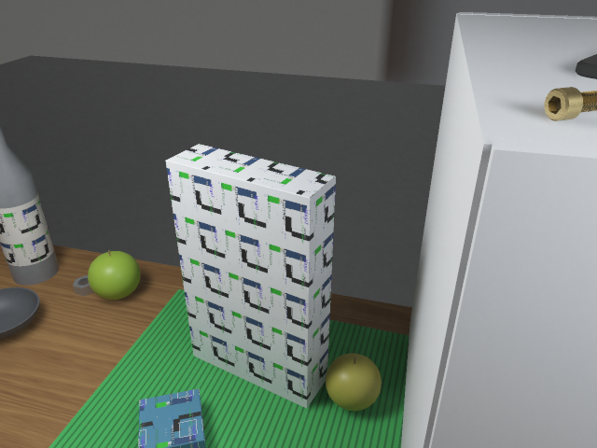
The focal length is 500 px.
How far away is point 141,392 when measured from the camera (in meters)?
0.666

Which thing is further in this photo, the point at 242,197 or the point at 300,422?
the point at 300,422

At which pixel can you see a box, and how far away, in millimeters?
[256,266], 572 millimeters

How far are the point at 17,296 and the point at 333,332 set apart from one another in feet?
1.676

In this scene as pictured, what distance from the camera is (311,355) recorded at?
23.86 inches

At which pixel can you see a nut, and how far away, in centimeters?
(82, 287), 83.4 centimeters

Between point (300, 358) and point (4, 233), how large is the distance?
54.2 cm

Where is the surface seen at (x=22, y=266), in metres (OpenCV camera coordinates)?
(-0.463, 0.071, 0.846)

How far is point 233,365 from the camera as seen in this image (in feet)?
2.237

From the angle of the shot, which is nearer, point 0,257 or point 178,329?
point 178,329

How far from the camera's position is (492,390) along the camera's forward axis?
27.8 centimetres

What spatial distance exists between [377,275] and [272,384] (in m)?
1.567

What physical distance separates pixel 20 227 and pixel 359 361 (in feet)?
1.905

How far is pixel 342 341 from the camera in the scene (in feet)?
2.457

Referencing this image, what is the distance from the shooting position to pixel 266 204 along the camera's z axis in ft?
1.712

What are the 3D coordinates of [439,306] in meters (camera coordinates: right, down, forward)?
(0.093, 0.054, 0.330)

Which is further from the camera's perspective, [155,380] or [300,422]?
[155,380]

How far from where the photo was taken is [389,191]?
2871mm

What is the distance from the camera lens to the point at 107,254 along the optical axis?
2.672 feet
